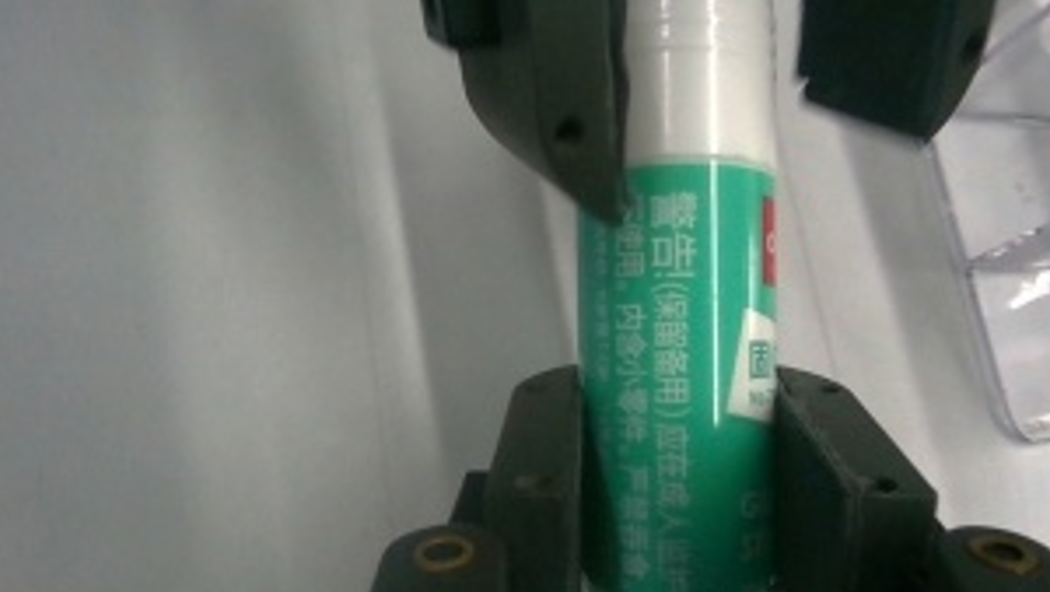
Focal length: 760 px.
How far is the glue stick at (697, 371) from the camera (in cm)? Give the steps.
Real span ~ 2.0 cm
Edge pixels: (586, 371), (771, 371)
Apparent span = 771 - 586 = 185 px
Distance = focal length * real span / apparent span = 760 * 2.0 / 185 = 8.2 cm
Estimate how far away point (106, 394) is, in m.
0.11
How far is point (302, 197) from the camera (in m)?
0.13
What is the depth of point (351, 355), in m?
0.12
